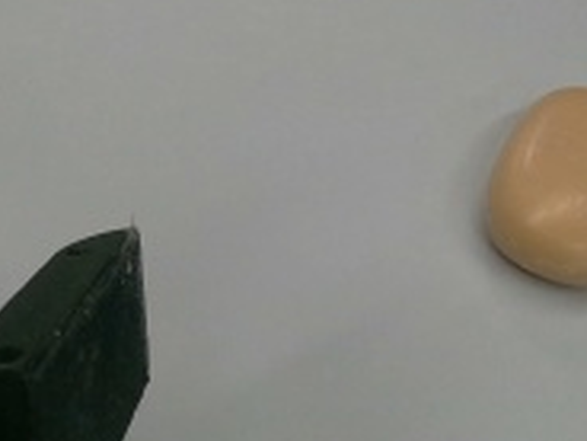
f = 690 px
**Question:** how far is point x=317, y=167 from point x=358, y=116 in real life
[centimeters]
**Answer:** Just about 3.5 centimeters.

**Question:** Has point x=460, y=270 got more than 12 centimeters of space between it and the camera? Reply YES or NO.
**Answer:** YES

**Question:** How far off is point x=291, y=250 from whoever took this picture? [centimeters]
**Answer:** Looks like 23.9 centimeters.

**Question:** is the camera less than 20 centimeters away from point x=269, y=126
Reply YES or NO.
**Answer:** NO

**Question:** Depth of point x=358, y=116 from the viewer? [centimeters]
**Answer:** The camera is 28.6 centimeters from point x=358, y=116.

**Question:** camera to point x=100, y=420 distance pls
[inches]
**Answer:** Roughly 3.3 inches from the viewpoint.

